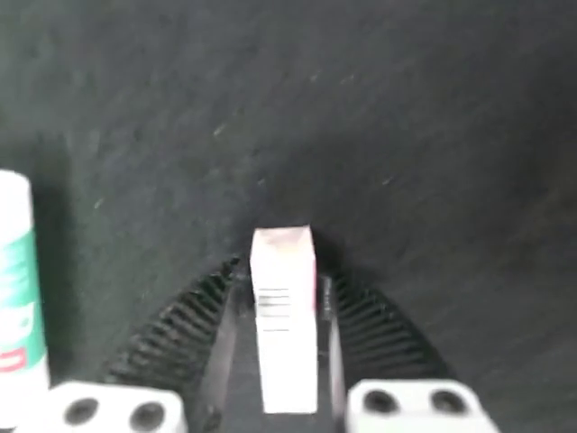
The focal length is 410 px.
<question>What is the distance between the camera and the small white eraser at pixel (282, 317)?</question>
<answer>roughly 11.8 centimeters</answer>
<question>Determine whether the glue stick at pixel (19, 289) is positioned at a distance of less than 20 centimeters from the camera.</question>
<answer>yes</answer>
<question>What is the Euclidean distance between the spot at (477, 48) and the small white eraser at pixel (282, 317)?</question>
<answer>roughly 8.3 centimeters</answer>
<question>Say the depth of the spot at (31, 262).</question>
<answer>roughly 11.8 centimeters</answer>
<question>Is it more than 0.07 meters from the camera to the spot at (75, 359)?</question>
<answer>yes</answer>
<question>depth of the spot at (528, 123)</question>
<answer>roughly 9.5 centimeters</answer>
